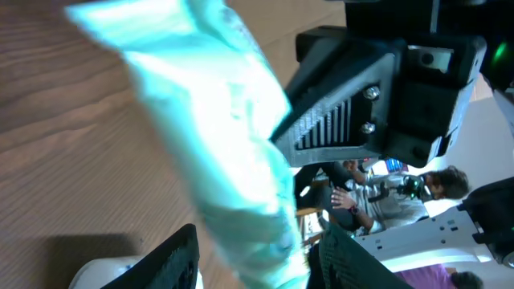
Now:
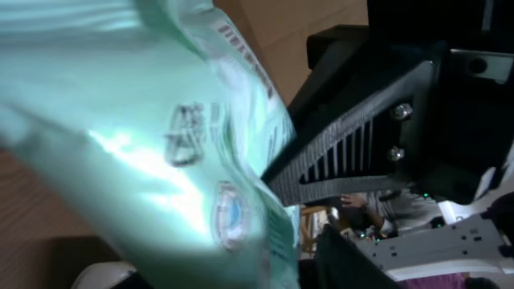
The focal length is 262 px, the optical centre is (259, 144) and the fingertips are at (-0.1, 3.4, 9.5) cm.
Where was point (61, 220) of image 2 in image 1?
[59, 219]
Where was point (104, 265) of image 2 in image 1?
[102, 261]
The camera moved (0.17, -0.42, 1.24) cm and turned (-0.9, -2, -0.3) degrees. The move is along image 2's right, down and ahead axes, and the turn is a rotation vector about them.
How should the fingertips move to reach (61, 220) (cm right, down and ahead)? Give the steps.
In image 1: (59, 219)
Lens distortion: small
Without the rotation = (59, 219) rotated by (0.9, 2, 0.3) degrees = (74, 212)
Shift in x = 74 - 61 = 13 px
Pixels from centre = 74 - 259 = -185 px
Depth = (focal length * move right - pixels from centre * move ahead) / shift = (262 * 0.17 - (-185) * 1.24) / 13 = (44.54 - (-229.4)) / 13 = 273.94 / 13 = 21.1 cm
Right of the camera: about -16.2 cm
Down from the camera: about 6.2 cm
From the fingertips = (right, down, depth) - fingertips = (-16.2, 6.2, 21.1) - (-0.1, 3.4, 9.5) = (-16.1, 2.8, 11.6) cm
Would the fingertips close on that exact spot? no
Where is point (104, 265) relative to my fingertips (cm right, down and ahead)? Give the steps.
In image 1: (102, 261)
Lens distortion: small
Without the rotation = (102, 261) rotated by (0.9, 2, 0.3) degrees = (115, 253)
Shift in y = 253 - 265 = -12 px
Pixels from centre = 253 - 144 = 109 px
Depth = (focal length * move down - pixels from centre * move ahead) / shift = (262 * (-0.42) - 109 * 1.24) / (-12) = (-110.04 - 135.16) / (-12) = -245.2 / (-12) = 20.4 cm
Right of the camera: about -12.2 cm
Down from the camera: about 9.5 cm
From the fingertips = (right, down, depth) - fingertips = (-12.2, 9.5, 20.4) - (-0.1, 3.4, 9.5) = (-12.1, 6.1, 10.9) cm
Would the fingertips close on that exact spot? no
